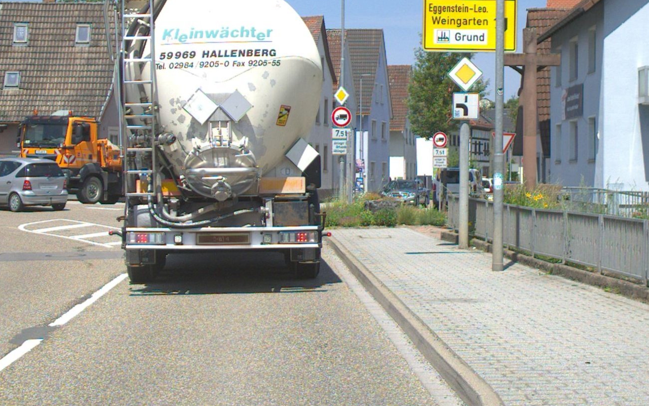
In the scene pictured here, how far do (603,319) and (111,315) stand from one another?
5.29 metres

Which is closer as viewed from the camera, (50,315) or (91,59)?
(50,315)

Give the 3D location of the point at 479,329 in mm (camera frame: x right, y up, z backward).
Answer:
(1324, -1071, -14588)

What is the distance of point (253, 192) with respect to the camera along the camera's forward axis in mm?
20084

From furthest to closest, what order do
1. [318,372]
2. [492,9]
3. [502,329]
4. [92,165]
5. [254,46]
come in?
[92,165], [492,9], [254,46], [502,329], [318,372]

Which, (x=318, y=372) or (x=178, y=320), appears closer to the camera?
(x=318, y=372)

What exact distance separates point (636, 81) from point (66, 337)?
34.6 m

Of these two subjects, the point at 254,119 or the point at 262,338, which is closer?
the point at 262,338

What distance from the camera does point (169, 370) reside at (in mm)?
12846

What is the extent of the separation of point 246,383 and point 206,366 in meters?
1.20

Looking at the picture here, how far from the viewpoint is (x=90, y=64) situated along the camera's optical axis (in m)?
72.0

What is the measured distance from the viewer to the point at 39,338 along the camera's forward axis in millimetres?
15319

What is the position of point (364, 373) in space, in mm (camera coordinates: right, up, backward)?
(294, -1245, -12570)

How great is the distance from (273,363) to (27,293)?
8422 millimetres

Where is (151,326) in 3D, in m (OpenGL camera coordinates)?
(-1.68, -1.19, -16.54)

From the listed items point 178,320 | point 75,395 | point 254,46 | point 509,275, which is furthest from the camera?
point 509,275

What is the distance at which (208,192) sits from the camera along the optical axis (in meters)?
20.0

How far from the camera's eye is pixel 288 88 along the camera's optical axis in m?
19.7

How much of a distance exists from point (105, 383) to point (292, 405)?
182 centimetres

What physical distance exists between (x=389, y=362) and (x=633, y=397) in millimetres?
3155

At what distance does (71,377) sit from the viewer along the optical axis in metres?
12.5

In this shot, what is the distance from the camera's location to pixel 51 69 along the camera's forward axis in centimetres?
7174

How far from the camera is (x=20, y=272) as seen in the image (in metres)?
26.0
